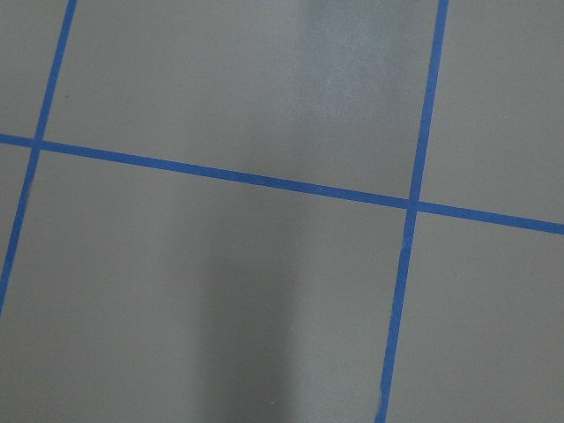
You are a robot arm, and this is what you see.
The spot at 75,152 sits 0.44 m from the camera.
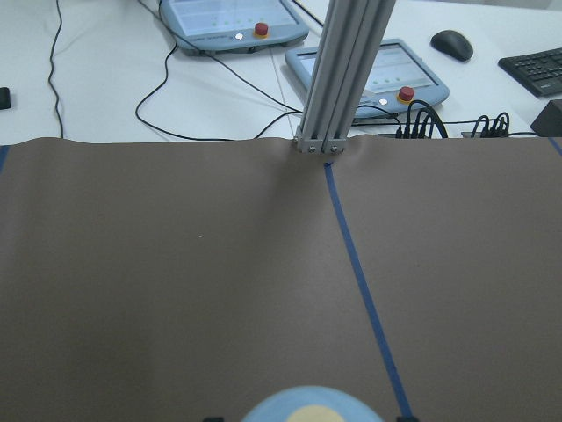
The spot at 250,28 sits 0.86 m from the camera.
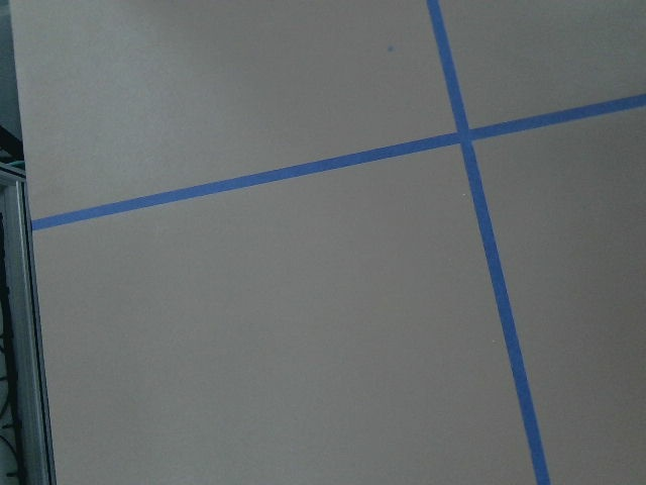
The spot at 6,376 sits 1.17 m from the camera.
